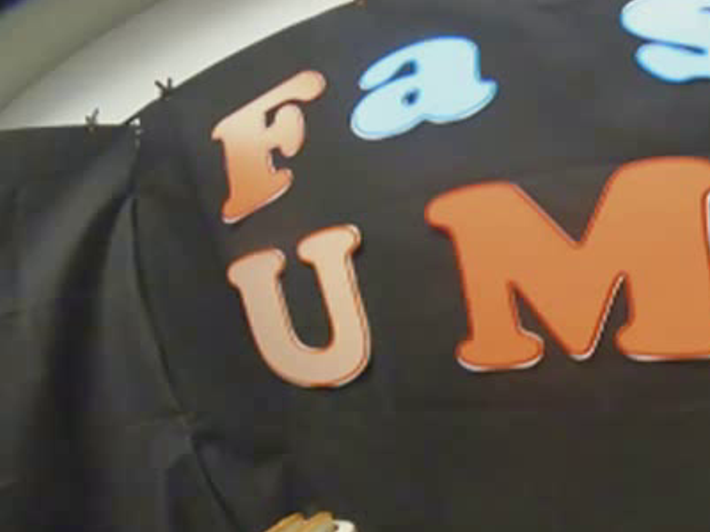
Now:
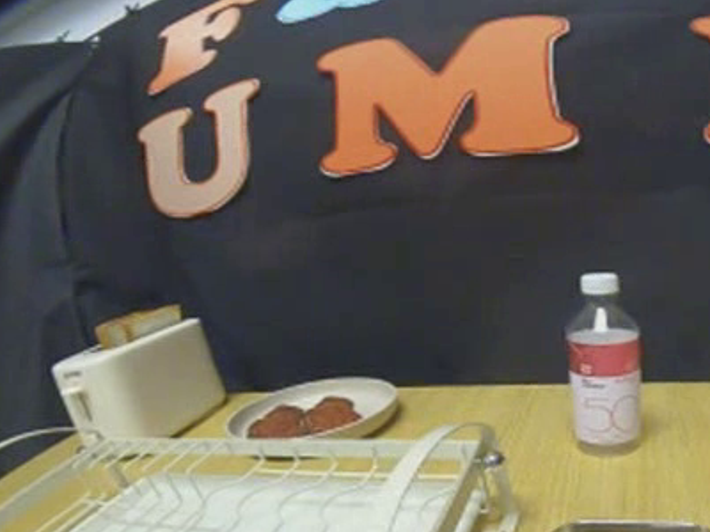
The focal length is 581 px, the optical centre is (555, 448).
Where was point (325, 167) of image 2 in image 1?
[463, 358]
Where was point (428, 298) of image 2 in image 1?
[588, 498]
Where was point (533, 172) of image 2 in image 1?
[697, 376]
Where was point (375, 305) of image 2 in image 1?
[532, 500]
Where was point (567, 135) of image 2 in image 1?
out of view
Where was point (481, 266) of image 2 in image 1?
[644, 471]
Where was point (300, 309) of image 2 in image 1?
[451, 496]
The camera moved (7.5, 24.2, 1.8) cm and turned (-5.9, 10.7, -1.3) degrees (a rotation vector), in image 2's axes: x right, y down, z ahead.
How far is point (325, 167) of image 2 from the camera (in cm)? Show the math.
Same point in image 1: (463, 358)
Lens distortion: too large to triangulate
Depth by eye: about 70.6 cm
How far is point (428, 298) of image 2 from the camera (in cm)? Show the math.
Same point in image 1: (588, 498)
Lens distortion: too large to triangulate
Depth by eye: about 79.2 cm
